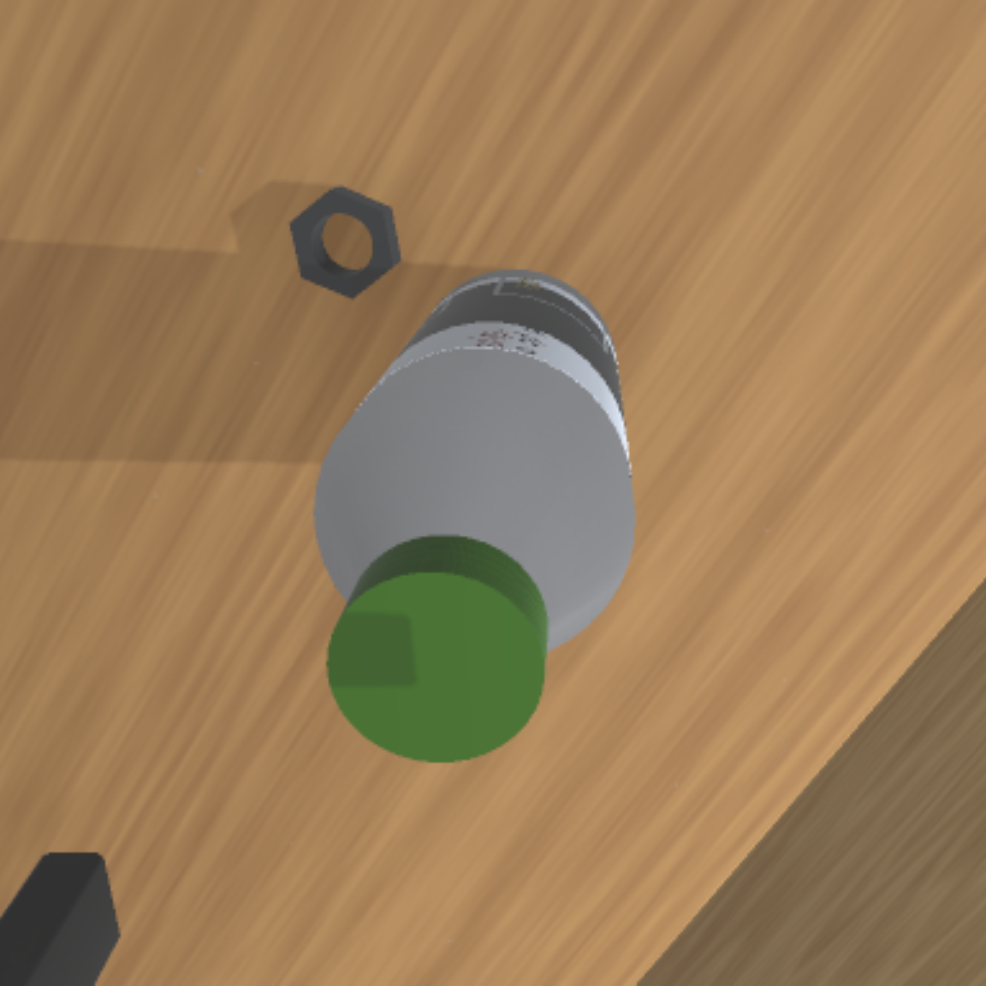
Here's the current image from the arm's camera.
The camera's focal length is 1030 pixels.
Left or right of the gripper: the bottle?
Answer:
Left
From where the fingers are now, what move reaches the nut? Give all three directions.
Answer:
Left 0.070 m; up 0.029 m; forward 0.212 m
left or right of the jaws: the point at (252, 545)
Answer:
Left
Alignment to the point at (29, 160), two components please: lateral and vertical.
Answer:
Left 0.148 m; up 0.053 m
